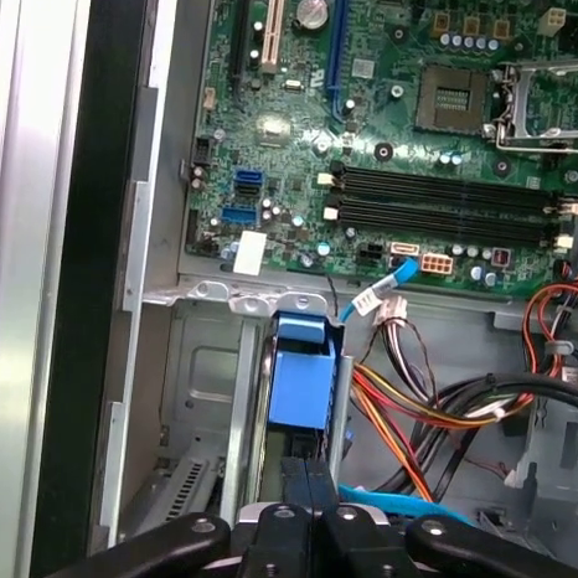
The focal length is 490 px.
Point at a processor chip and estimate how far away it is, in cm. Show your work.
Pixel: (452, 98)
Endpoints: (420, 96), (484, 104)
Size in the image = √((484 - 420)² + (104 - 96)²) = 64 px
Real size ≈ 4.0 cm
Depth = focal length · real size / size in the image = 490 · 4.0 / 64 = 30.6 cm
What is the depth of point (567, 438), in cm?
26.9
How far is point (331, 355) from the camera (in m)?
0.179
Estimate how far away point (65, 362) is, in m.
0.164
